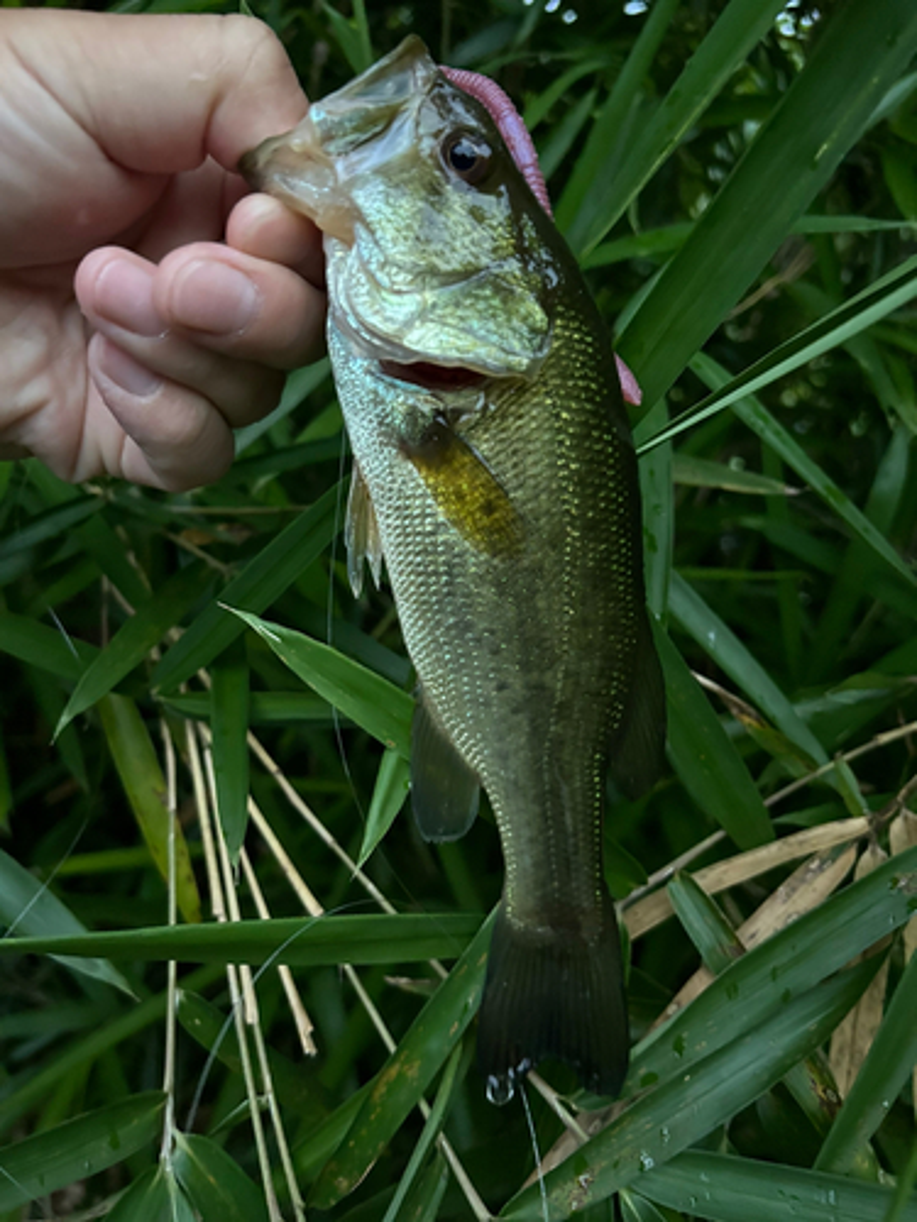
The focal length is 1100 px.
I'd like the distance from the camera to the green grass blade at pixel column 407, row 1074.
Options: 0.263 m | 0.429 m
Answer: 0.263 m
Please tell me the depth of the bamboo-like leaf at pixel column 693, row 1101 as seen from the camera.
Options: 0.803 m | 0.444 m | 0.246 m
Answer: 0.246 m
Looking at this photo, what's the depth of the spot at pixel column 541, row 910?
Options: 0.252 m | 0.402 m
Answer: 0.252 m
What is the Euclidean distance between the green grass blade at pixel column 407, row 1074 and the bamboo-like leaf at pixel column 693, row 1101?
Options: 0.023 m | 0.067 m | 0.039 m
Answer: 0.067 m
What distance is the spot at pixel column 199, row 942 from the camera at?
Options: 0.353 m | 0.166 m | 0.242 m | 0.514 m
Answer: 0.242 m
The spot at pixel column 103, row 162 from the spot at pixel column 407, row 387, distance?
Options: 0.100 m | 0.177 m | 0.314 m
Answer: 0.100 m
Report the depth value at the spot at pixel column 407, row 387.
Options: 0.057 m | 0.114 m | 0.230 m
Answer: 0.230 m
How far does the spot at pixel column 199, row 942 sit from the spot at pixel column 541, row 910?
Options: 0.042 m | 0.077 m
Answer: 0.077 m
